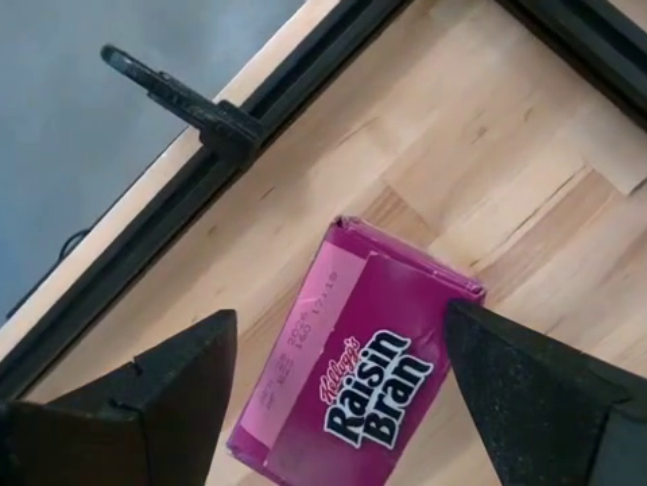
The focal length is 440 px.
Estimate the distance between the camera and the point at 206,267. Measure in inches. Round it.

about 10 in

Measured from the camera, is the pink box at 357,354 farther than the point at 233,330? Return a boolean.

true

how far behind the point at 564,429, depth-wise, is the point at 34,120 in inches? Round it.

about 42 in

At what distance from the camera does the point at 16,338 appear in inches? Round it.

about 10 in

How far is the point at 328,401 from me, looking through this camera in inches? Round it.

about 5 in

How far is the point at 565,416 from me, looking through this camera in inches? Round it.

about 3 in

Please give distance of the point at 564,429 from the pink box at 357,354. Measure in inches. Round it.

about 2 in

